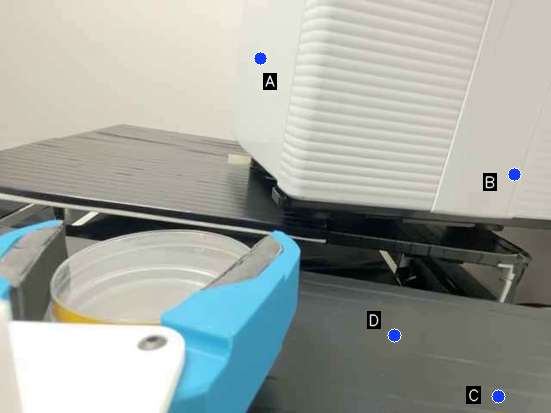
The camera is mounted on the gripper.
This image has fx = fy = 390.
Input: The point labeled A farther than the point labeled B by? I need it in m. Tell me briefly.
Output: Estimated 0.115 metres.
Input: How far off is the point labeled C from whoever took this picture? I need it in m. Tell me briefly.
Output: It's 0.177 metres away.
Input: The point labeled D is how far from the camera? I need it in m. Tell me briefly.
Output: 0.213 metres.
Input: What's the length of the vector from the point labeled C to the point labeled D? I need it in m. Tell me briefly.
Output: Close to 0.054 metres.
